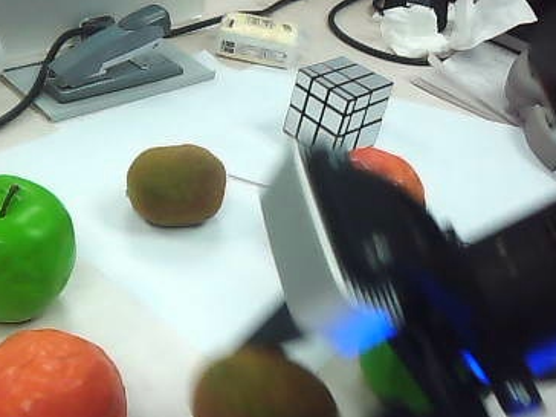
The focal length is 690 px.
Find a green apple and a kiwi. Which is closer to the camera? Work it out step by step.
Green apple: at (0, 248), depth: about 36.3 cm
Kiwi: at (177, 185), depth: about 46.4 cm
Compare the depths: 36.3 < 46.4
Answer: green apple
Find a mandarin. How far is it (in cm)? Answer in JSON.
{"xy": [40, 413], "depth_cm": 28.8}
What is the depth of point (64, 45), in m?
0.652
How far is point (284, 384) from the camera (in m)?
0.283
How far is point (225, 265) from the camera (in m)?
0.473
